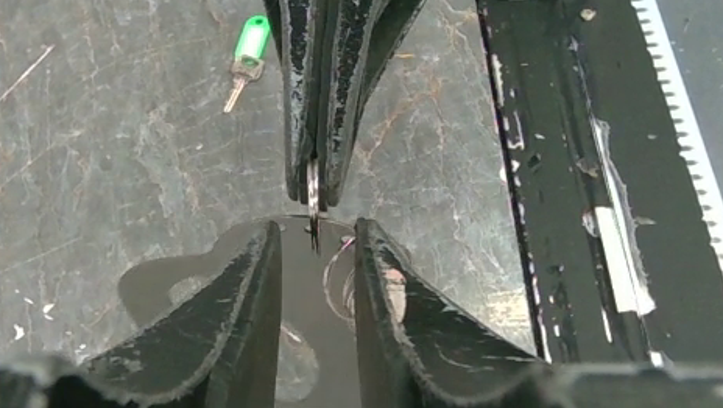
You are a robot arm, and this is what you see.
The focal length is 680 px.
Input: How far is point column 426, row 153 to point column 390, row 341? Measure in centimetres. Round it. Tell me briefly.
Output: I'd say 40 centimetres.
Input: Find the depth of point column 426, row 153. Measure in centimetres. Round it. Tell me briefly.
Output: It's roughly 49 centimetres from the lens.
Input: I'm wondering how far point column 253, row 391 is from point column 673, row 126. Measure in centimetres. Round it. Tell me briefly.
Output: approx 44 centimetres
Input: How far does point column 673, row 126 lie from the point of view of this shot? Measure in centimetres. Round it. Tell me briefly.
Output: Maybe 47 centimetres.
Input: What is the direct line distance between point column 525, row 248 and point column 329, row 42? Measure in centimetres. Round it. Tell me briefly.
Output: That's roughly 34 centimetres.
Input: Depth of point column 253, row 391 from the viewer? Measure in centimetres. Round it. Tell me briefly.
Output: About 10 centimetres.
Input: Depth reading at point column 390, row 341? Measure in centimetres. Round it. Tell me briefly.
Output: Estimated at 9 centimetres.
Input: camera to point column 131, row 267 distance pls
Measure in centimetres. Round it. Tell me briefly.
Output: It's roughly 48 centimetres from the lens.
